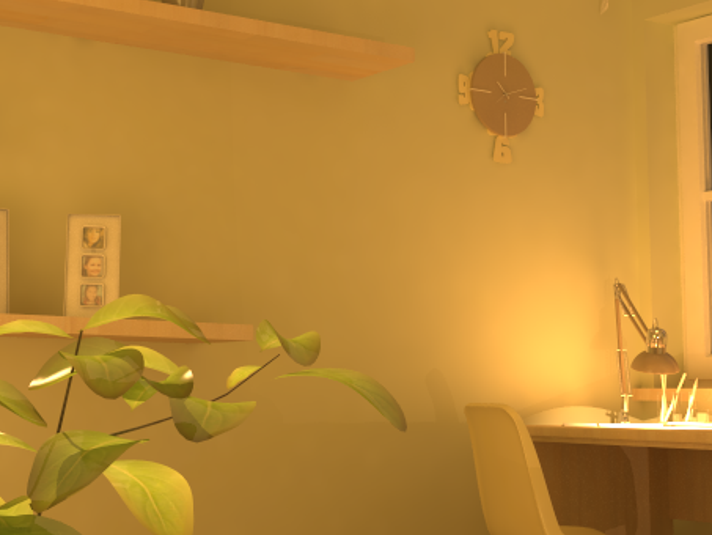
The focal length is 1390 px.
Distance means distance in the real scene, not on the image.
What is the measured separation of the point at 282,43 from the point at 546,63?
1245 millimetres

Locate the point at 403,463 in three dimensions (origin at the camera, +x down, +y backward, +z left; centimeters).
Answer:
(58, -418, -14)

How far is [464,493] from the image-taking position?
4309 millimetres

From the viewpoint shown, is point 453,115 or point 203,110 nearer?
point 203,110

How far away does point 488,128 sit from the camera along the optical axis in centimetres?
446

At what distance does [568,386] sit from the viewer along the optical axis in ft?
15.1

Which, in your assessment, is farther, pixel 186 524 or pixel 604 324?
pixel 604 324

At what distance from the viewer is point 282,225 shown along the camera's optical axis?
157 inches

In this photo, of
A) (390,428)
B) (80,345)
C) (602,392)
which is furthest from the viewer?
(602,392)

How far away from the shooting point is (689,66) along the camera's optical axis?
4.85 meters

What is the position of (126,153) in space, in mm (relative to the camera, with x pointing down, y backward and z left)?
(-307, -3713, 618)

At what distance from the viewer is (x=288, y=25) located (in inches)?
145

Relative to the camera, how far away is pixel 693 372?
15.7ft

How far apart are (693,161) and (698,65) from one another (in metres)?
0.33

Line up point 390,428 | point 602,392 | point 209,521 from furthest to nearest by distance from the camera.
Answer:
1. point 602,392
2. point 390,428
3. point 209,521

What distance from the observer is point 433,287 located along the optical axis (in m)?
4.30

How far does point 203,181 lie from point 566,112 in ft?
4.69

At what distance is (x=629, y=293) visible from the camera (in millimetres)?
4791

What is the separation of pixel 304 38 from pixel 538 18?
1206mm

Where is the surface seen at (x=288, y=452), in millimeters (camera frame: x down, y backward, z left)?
(518, -3950, 192)

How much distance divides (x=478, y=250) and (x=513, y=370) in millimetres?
394

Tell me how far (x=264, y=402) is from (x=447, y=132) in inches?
42.0

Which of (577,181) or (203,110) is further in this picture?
(577,181)
